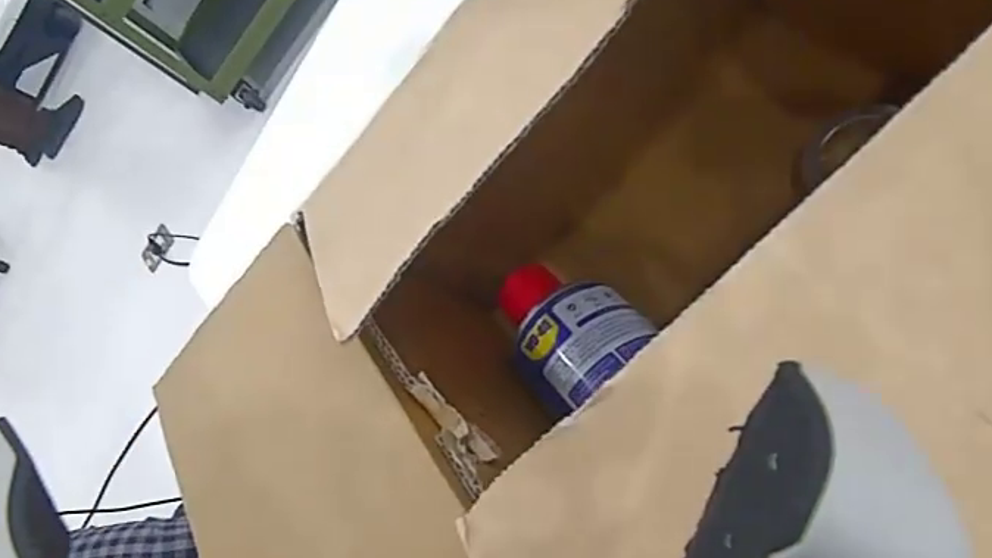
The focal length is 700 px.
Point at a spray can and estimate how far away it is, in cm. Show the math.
Pixel: (582, 332)
Edge pixels: (518, 369), (603, 285)
Apparent span = √((603 − 518)² + (369 − 285)²) = 120 px
Physical span ≈ 5.6 cm
Depth = focal length × physical span / apparent span = 700 × 5.6 / 120 = 32.7 cm
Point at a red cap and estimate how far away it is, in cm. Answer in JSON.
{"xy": [529, 283], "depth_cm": 35.4}
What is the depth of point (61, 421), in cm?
213.0
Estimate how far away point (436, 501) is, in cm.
23.8
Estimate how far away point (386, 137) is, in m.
0.301
